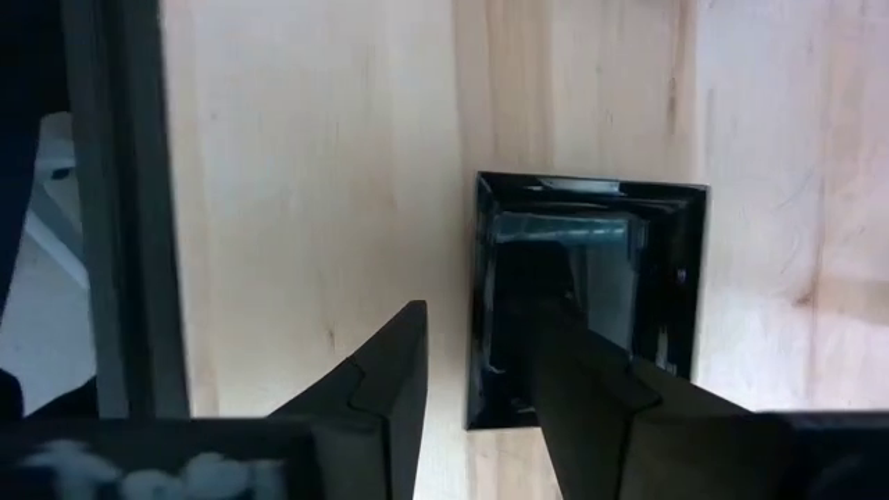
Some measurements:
In the left-right direction, how far is the square plate located at (591,300) from the fingers?
That's 2.6 centimeters right.
